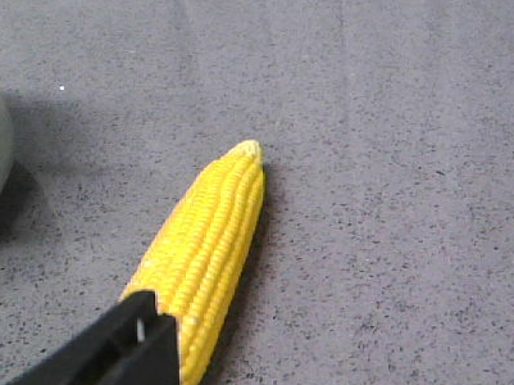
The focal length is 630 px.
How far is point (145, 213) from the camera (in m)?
0.41
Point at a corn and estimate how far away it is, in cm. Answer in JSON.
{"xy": [204, 257], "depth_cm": 31.5}
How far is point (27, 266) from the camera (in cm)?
37.5
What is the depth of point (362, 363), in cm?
31.4
